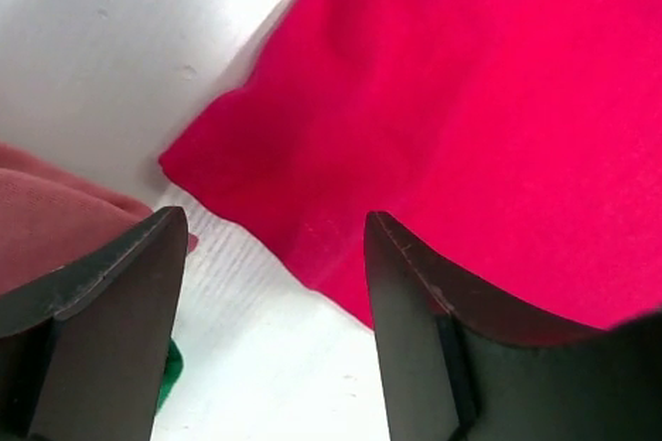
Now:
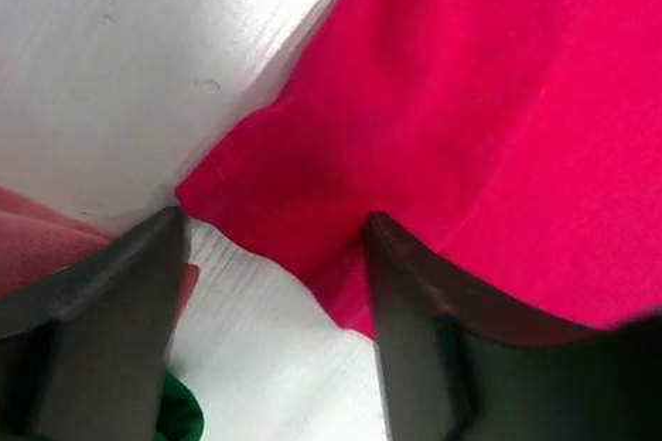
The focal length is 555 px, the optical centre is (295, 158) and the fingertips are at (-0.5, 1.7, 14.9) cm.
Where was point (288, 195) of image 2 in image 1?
[256, 167]
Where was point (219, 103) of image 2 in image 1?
[196, 86]
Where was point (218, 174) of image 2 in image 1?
[195, 147]
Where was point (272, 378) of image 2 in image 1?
[245, 332]
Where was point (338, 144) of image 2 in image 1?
[299, 123]
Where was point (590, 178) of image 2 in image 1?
[529, 162]
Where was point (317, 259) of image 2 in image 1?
[282, 224]
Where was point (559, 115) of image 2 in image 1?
[495, 103]
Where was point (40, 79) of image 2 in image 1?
[47, 62]
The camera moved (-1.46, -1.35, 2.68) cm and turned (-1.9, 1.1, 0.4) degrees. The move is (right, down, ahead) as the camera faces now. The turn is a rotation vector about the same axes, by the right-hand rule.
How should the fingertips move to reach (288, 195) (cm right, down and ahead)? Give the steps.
Match in image 1: (256, 167)
Lens distortion: small
Without the rotation = (256, 167) rotated by (1.9, -1.1, -0.4) degrees = (245, 149)
Shift in y = 149 - 195 = -46 px
Pixels from centre = 149 - 158 = -9 px
Depth = (focal length × move down - pixels from centre × move ahead) / shift = (555 × (-1.35) - (-9) × 2.68) / (-46) = (-749.25 - (-24.12)) / (-46) = -725.13 / (-46) = 15.8 cm
Right of the camera = (x - centre x) × depth / focal length = (288 - 295) × 15.8 / 555 = -0.2 cm
Down from the camera = (y - centre y) × depth / focal length = (195 - 158) × 15.8 / 555 = 1.1 cm
Offset = (right, down, depth) - fingertips = (-0.2, 1.1, 15.8) - (-0.5, 1.7, 14.9) = (0.3, -0.6, 0.9) cm
Would the fingertips close on that exact spot? maybe
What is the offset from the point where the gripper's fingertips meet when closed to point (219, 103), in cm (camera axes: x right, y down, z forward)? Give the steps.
Match in image 1: (196, 86)
Lens distortion: small
Without the rotation = (196, 86) rotated by (1.9, -1.1, -0.4) degrees = (184, 68)
Shift in x = 184 - 219 = -35 px
Pixels from centre = 184 - 295 = -111 px
Depth = (focal length × move right - pixels from centre × move ahead) / shift = (555 × (-1.46) - (-111) × 2.68) / (-35) = (-810.3 - (-297.48)) / (-35) = -512.82 / (-35) = 14.7 cm
Right of the camera = (x - centre x) × depth / focal length = (219 - 295) × 14.7 / 555 = -2.0 cm
Down from the camera = (y - centre y) × depth / focal length = (103 - 158) × 14.7 / 555 = -1.5 cm
Offset = (right, down, depth) - fingertips = (-2.0, -1.5, 14.7) - (-0.5, 1.7, 14.9) = (-1.5, -3.2, -0.2) cm
Would the fingertips close on that exact spot? no
